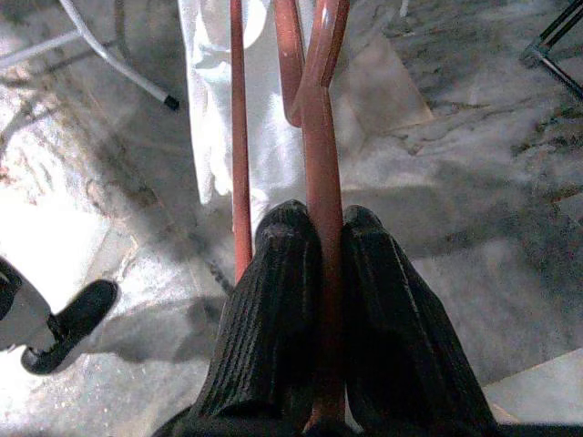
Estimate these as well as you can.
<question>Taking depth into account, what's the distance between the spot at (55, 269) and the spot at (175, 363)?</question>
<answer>30.5 centimetres</answer>
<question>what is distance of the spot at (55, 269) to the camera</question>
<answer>71.4 centimetres</answer>
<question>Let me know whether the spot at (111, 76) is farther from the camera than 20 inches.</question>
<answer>yes</answer>
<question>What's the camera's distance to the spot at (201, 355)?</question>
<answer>67.0 centimetres</answer>
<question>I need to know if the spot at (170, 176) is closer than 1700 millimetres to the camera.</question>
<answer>yes</answer>
